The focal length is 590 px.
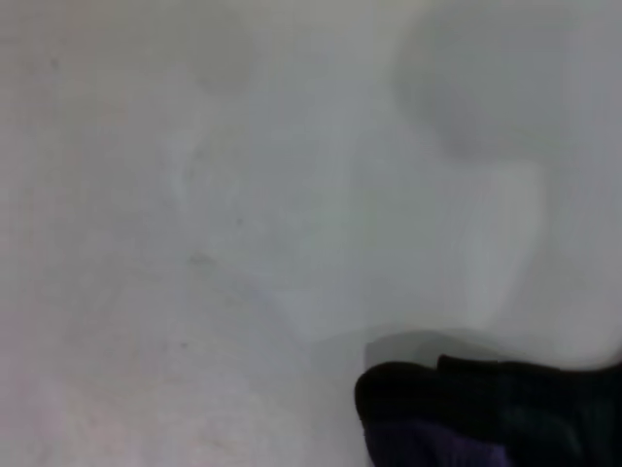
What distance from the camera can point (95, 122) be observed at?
210 mm

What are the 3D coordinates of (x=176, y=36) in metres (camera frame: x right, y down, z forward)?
(-0.049, -0.069, 0.208)

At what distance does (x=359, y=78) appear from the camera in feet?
0.71

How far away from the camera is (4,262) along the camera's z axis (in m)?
0.21

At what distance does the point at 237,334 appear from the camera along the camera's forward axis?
0.710 ft

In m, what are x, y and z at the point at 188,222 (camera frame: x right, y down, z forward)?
(-0.048, -0.005, 0.218)

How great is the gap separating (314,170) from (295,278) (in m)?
0.04

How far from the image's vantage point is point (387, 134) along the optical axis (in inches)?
8.75

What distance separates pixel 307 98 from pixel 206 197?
0.171 feet

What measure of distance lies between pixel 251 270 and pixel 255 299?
1.1cm

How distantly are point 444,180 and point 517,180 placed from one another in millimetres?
27

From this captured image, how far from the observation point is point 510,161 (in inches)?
8.76

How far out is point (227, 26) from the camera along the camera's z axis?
0.21 metres

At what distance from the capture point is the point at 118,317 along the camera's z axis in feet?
0.70

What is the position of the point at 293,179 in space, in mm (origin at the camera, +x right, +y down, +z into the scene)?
(-9, -21, 219)

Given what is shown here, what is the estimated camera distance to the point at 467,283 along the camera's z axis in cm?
22.0

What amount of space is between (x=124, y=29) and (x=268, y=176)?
0.07 metres

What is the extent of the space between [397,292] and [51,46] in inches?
5.91
